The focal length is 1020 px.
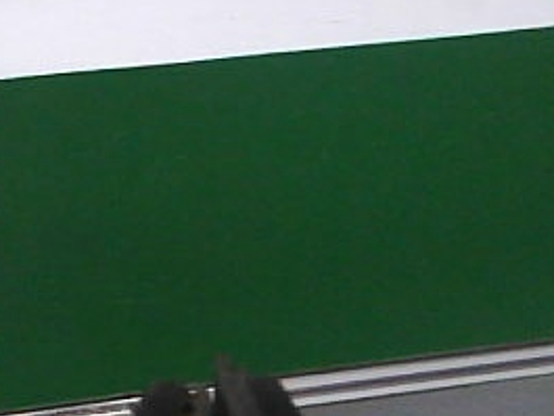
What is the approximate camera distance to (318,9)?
1.800 feet

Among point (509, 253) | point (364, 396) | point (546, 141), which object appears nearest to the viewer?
point (364, 396)

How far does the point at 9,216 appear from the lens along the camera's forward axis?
1.192 feet

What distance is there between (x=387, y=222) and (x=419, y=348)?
52 mm

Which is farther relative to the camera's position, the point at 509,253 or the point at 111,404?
the point at 509,253

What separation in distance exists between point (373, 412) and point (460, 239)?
7.0cm

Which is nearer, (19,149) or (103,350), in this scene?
(103,350)

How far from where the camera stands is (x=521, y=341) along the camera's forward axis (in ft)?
1.150

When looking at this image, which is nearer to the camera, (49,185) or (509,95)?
(49,185)

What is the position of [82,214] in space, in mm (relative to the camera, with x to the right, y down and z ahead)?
(-70, 2, 367)

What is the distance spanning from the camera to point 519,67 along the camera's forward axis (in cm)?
43.3

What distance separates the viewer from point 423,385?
35.1 cm

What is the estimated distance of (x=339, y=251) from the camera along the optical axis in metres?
0.367

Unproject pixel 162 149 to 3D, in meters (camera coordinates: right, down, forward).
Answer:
(-0.044, -0.022, 0.389)

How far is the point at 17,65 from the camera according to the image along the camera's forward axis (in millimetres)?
503

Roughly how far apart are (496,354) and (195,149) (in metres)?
0.133

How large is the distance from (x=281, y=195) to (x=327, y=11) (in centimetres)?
19.7

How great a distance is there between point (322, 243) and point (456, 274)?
48mm

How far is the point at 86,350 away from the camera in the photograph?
332 mm

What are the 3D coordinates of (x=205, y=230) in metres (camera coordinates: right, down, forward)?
(-0.026, 0.008, 0.367)

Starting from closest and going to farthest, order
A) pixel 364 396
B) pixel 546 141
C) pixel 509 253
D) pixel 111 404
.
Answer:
pixel 111 404, pixel 364 396, pixel 509 253, pixel 546 141

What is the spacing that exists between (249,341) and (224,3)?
0.845 ft

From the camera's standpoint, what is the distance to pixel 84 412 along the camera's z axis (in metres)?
0.320
